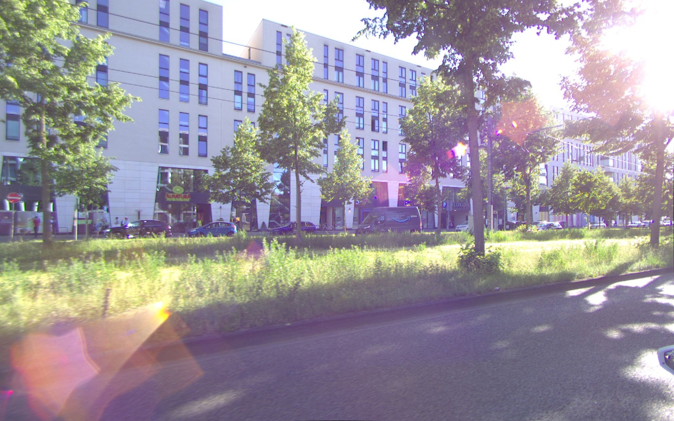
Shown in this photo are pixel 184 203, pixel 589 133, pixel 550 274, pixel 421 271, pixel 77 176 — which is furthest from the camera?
pixel 184 203

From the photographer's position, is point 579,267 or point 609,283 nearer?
point 609,283

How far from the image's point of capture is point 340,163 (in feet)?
107

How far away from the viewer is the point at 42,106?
41.7ft

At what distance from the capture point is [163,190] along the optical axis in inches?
1462

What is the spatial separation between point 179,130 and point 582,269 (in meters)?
42.4

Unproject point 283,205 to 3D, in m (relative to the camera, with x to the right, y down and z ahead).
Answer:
(-7.19, -0.98, 44.10)

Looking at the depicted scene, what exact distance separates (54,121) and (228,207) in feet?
88.9

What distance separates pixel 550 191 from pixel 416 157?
138 feet

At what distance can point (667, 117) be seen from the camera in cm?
1299

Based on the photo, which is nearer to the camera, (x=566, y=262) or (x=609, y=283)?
(x=609, y=283)

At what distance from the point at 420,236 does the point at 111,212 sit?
103ft

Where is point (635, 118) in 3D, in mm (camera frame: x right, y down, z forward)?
(11702, -3599, 13669)

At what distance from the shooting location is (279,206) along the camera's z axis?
47.0 meters

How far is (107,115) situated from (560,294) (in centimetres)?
1665

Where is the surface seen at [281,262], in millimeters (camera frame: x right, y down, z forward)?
(-1040, 850, 6181)

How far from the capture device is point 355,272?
640 centimetres

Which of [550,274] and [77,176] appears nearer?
[550,274]

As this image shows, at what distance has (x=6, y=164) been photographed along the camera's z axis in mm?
30881

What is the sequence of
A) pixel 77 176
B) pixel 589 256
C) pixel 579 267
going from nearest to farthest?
pixel 579 267
pixel 589 256
pixel 77 176

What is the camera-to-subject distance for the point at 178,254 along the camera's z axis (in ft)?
41.0

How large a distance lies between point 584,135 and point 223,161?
22.3 m

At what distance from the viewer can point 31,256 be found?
10799 mm
